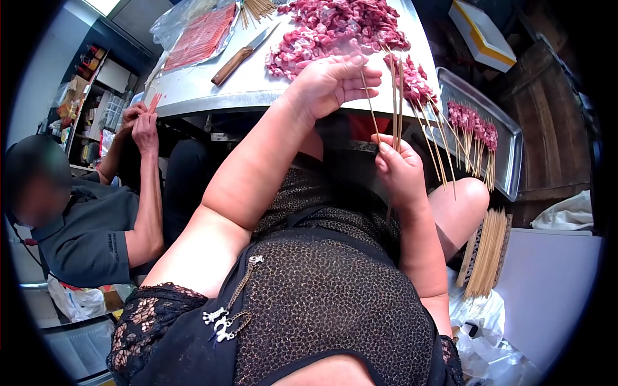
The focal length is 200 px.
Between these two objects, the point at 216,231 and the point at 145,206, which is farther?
the point at 145,206

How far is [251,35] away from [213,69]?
5.19 inches

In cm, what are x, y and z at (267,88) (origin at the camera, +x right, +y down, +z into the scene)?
(-7.7, -19.8, 35.8)

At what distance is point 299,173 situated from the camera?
438 millimetres

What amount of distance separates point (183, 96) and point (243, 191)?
379 millimetres

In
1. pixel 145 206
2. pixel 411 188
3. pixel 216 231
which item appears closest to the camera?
pixel 216 231

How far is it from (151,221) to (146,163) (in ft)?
0.547

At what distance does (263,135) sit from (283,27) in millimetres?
355

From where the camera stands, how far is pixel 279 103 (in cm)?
24.4

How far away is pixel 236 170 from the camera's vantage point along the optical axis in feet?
0.817

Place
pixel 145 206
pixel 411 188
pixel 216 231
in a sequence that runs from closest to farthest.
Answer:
pixel 216 231, pixel 411 188, pixel 145 206

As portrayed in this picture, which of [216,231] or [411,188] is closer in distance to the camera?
[216,231]

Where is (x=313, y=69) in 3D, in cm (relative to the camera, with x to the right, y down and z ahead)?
(0.9, -15.4, 22.9)

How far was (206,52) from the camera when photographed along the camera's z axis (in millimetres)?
401

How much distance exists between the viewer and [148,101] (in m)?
0.442

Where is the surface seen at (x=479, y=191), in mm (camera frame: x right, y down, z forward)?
(347, 10, 282)

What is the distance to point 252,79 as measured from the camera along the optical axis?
36.9 centimetres

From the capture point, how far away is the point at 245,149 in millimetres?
255

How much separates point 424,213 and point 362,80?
0.220 meters

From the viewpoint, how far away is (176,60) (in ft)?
1.393

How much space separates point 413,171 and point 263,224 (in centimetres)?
31.5

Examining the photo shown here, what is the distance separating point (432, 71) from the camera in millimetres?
296
